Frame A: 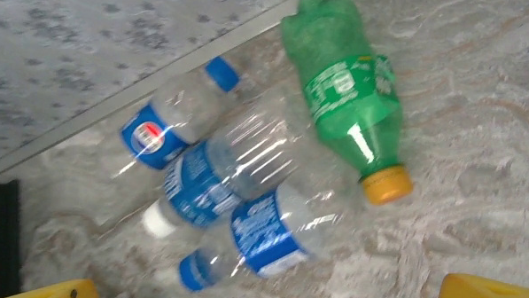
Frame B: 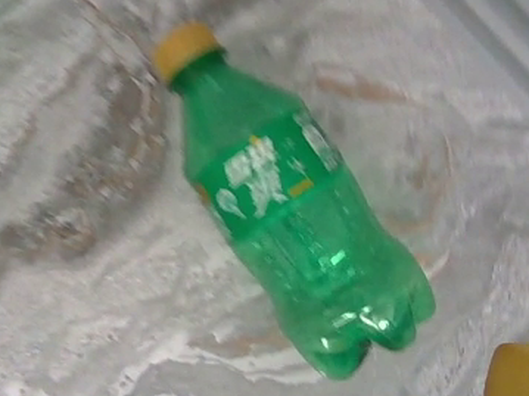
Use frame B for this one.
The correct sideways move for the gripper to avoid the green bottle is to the left.
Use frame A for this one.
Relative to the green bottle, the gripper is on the left.
